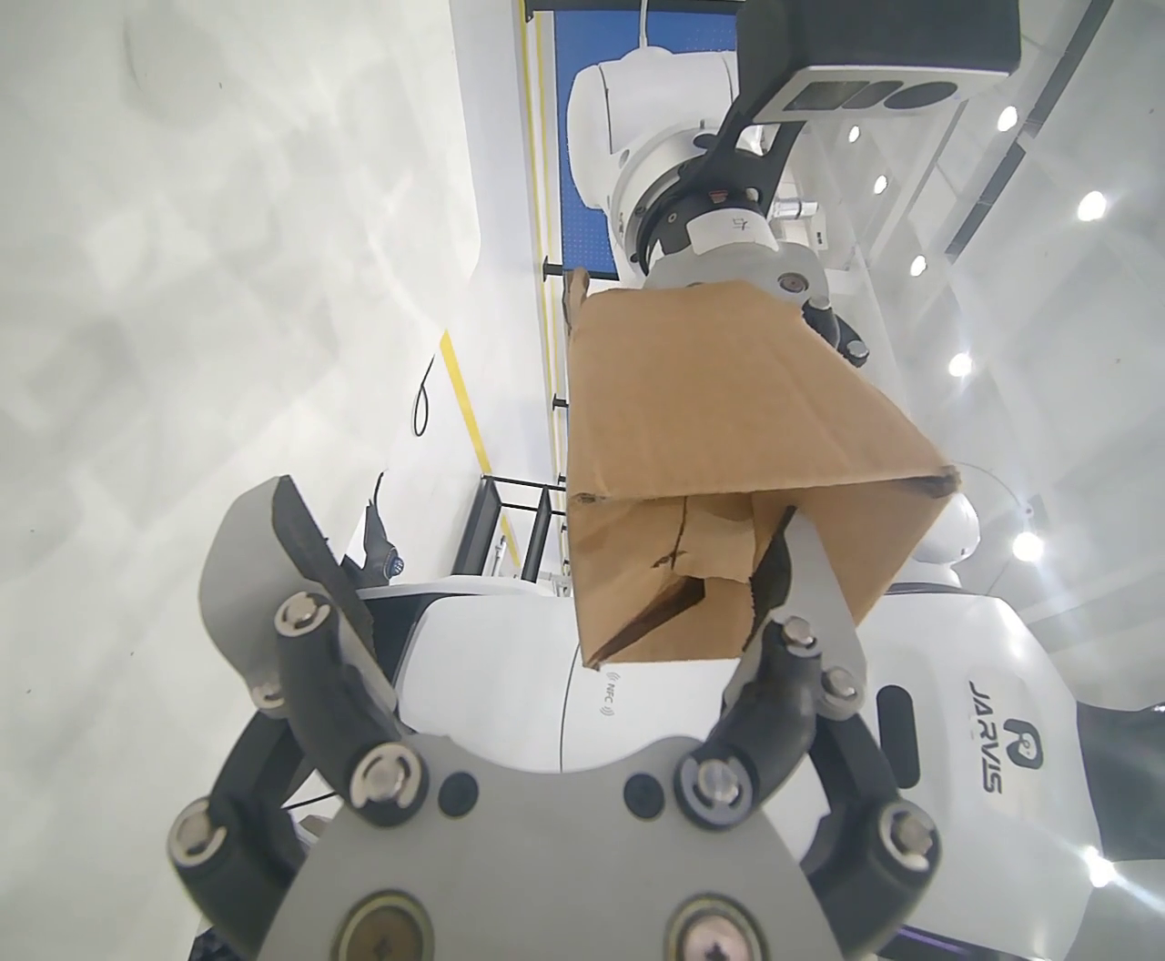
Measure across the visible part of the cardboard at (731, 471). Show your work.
True size ~ 8.0 cm
Endpoints: (568, 470), (957, 474)
Size in pixels = sqrt((957 - 568)**2 + (474 - 470)**2) = 389 px
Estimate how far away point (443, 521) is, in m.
2.192
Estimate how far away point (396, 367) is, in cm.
39.7
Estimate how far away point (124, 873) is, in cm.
18.4
